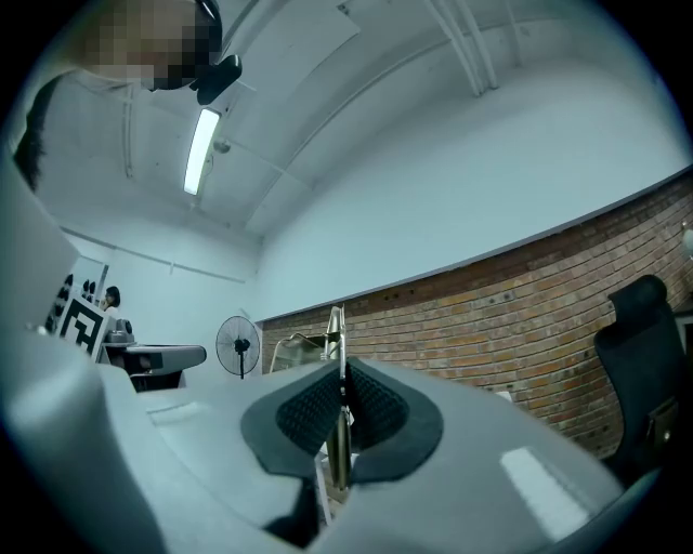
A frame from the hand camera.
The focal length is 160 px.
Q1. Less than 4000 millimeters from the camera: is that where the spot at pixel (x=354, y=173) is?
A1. yes

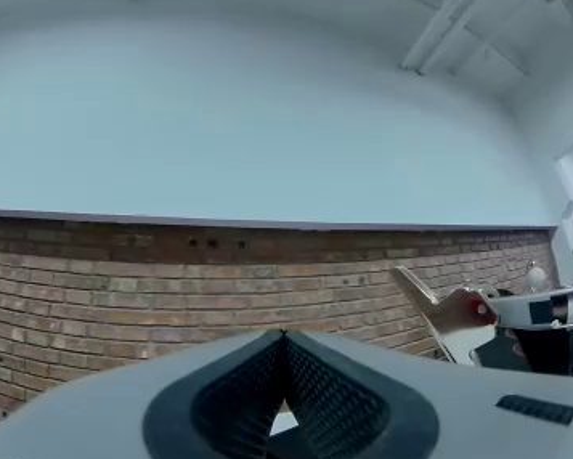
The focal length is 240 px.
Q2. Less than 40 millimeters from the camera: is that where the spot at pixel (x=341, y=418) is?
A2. no

